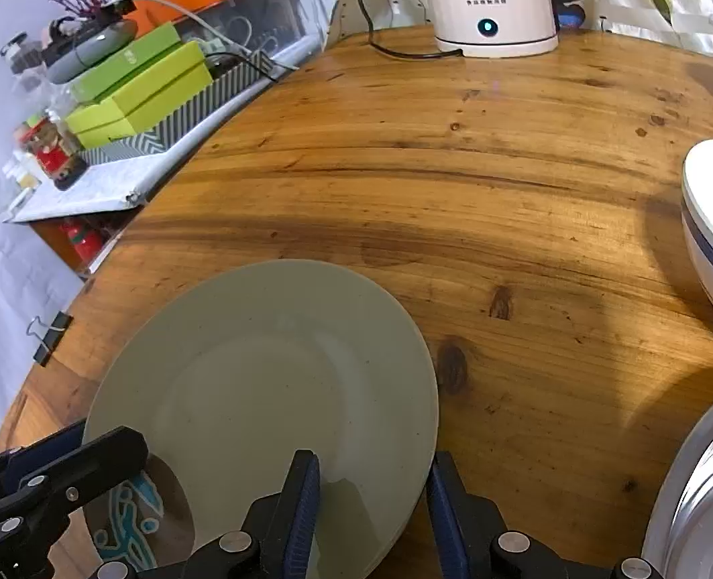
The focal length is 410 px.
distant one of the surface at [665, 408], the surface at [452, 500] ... The surface at [665, 408]
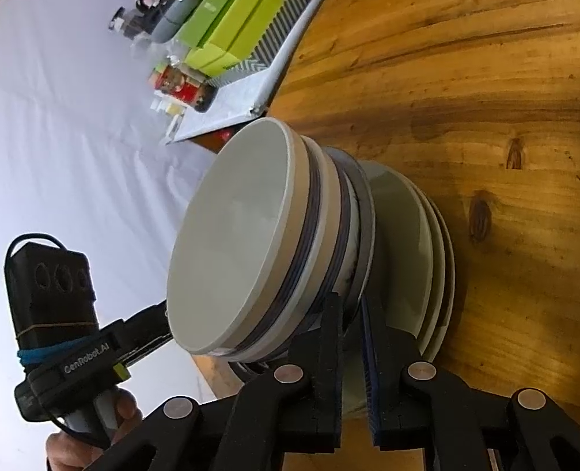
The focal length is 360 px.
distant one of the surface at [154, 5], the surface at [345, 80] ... The surface at [154, 5]
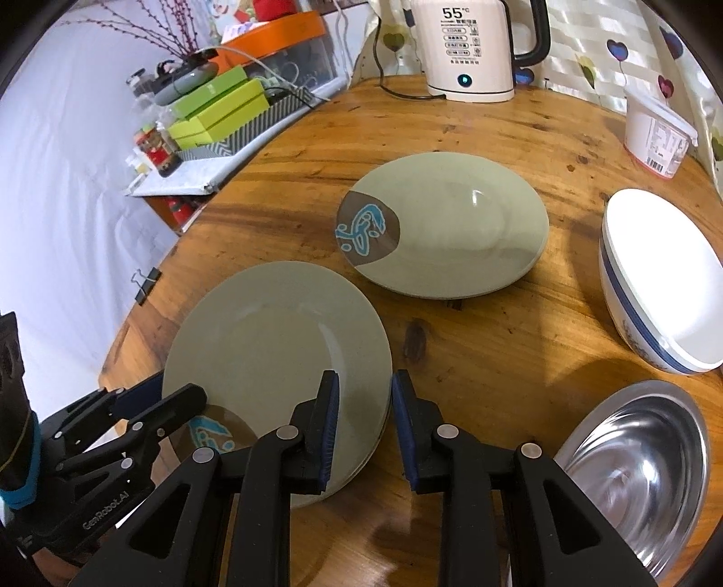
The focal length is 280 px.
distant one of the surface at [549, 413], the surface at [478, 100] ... The surface at [478, 100]
